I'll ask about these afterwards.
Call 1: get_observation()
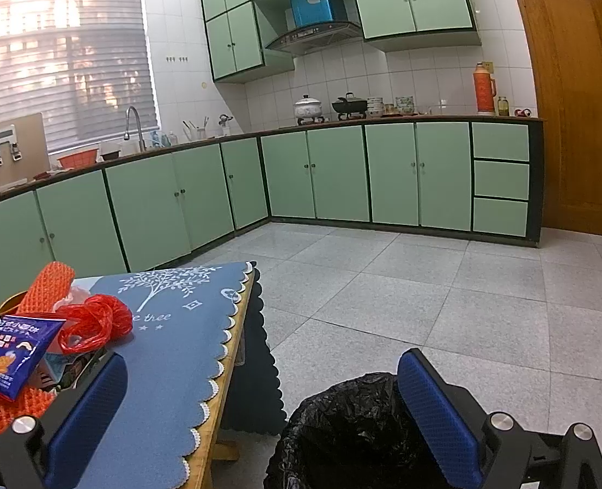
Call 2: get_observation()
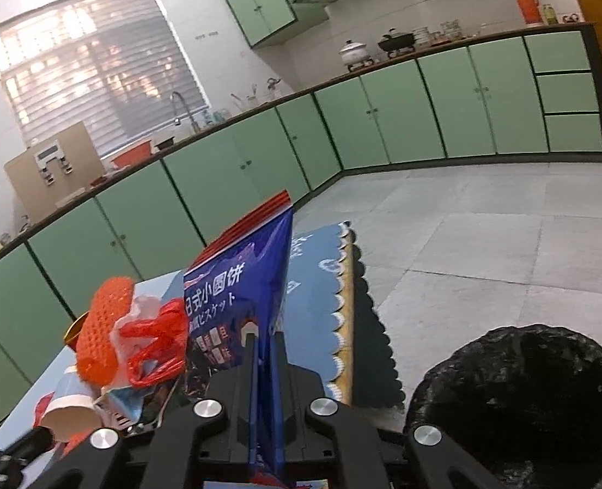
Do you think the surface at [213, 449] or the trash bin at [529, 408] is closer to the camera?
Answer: The surface at [213, 449] is closer to the camera.
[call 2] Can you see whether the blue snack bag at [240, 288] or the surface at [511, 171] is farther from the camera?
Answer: The surface at [511, 171], by depth.
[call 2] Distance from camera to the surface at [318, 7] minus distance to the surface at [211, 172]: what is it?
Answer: The surface at [318, 7] is 0.45 meters farther back.
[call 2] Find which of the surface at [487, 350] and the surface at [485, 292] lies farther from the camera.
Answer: The surface at [485, 292] lies farther out.
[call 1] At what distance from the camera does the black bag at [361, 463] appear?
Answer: Looks like 0.53 meters.
